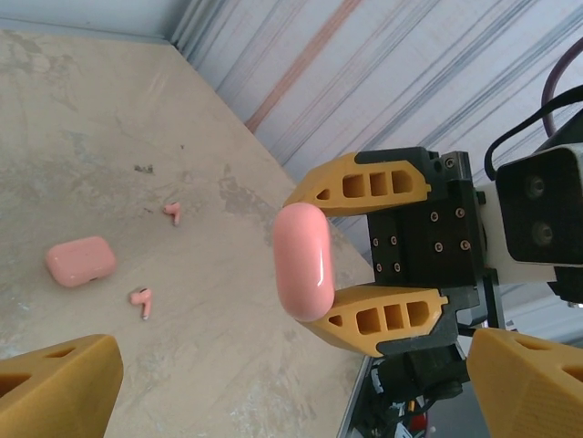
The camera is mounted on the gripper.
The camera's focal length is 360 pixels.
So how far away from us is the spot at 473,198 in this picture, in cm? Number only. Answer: 17.7
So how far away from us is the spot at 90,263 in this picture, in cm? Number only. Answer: 35.0
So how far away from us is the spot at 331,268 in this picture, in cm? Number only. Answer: 13.0
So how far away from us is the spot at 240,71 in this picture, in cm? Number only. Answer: 80.8
